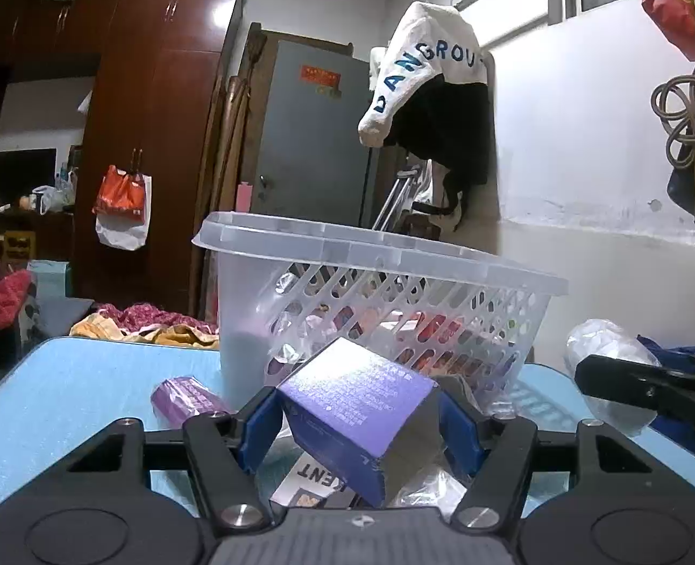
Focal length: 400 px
Of the spot at pixel (27,162) and the spot at pixel (531,241), the one with the larger depth is the spot at pixel (27,162).
In this image, the depth of the spot at pixel (610,315) is roughly 77 cm.
Measured from the camera, the spot at pixel (381,127) is 115 cm away.
The segment joining the spot at pixel (27,162) and the spot at pixel (531,241) has a length of 291 cm.
Of the spot at pixel (227,197) and the spot at pixel (385,337), the camera is closer to the spot at pixel (385,337).
Relative to the camera, the spot at pixel (103,84) sits at a depth of 183 cm.
